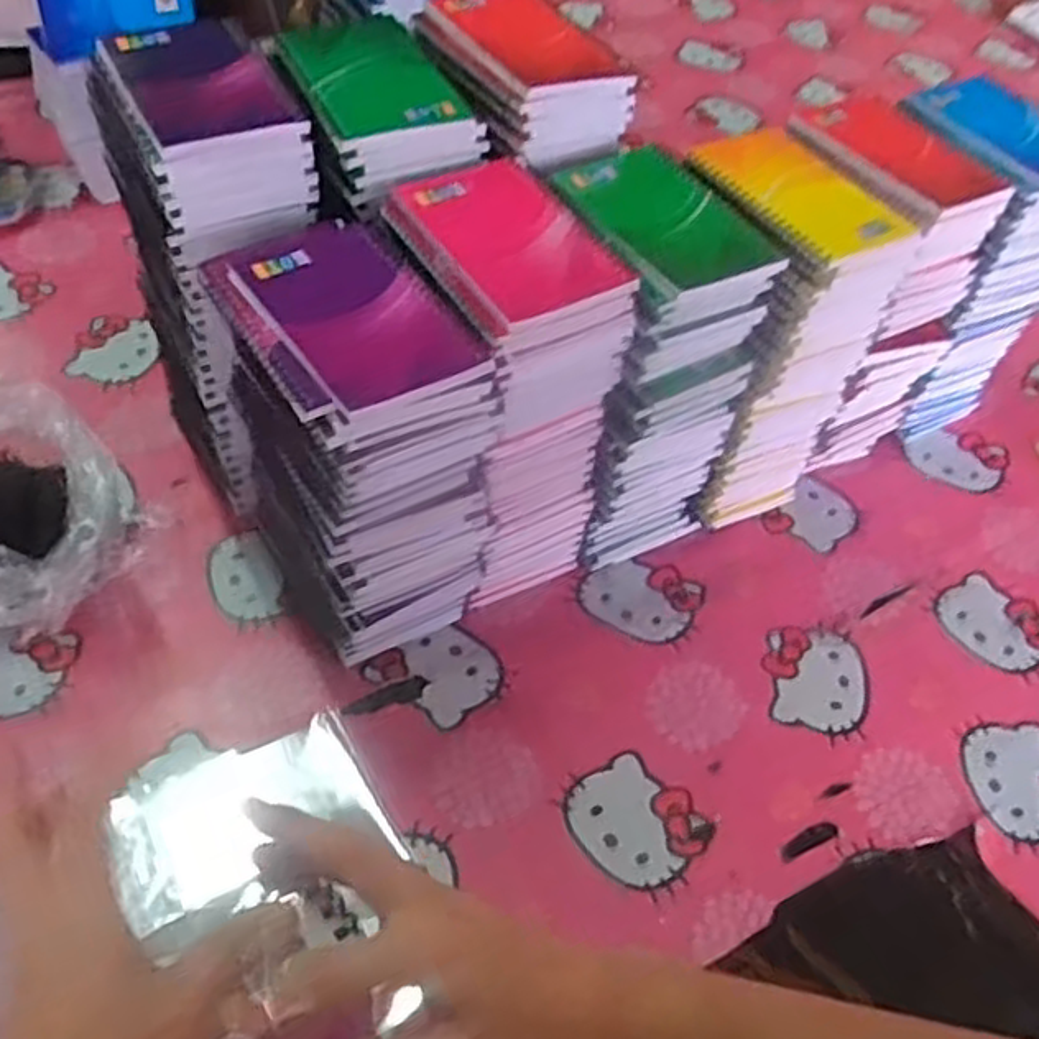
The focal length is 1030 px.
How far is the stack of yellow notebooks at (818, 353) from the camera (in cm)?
71.5
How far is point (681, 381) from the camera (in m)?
0.640
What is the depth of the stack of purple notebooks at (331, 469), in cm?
60.6
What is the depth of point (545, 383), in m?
0.606
